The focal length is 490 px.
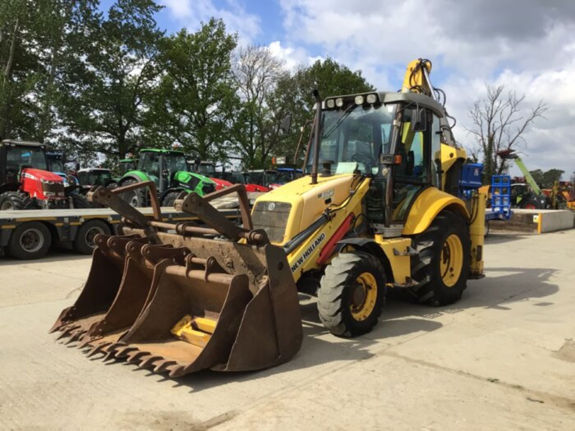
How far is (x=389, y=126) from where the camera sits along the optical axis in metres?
6.28

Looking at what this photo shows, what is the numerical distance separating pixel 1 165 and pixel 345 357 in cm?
1446

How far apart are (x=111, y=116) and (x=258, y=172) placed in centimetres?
995

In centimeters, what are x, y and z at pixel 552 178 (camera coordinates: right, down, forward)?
(2935, -410, 5447)

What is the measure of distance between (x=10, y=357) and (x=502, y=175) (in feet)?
59.2

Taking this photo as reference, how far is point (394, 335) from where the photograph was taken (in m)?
5.41

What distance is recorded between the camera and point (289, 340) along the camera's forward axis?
441 centimetres

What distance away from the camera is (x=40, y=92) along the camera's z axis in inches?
1021

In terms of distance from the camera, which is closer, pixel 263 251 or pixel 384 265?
pixel 263 251

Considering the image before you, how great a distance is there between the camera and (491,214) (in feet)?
55.5

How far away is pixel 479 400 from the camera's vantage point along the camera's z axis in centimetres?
376

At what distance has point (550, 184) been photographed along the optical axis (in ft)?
114

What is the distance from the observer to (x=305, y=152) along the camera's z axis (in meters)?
7.15

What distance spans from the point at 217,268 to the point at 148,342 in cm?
95

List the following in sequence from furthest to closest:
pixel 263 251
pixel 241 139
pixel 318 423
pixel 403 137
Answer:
pixel 241 139 → pixel 403 137 → pixel 263 251 → pixel 318 423

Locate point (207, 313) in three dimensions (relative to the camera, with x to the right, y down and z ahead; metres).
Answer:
(-0.77, 0.94, 4.70)

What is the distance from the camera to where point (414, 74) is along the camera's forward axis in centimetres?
868

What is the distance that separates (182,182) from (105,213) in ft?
18.4

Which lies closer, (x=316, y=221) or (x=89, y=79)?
(x=316, y=221)

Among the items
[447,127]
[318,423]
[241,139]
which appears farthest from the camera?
[241,139]

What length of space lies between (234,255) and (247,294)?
0.48 m

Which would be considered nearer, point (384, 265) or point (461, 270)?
point (384, 265)

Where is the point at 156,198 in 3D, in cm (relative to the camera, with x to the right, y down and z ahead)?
(-153, -20, 575)
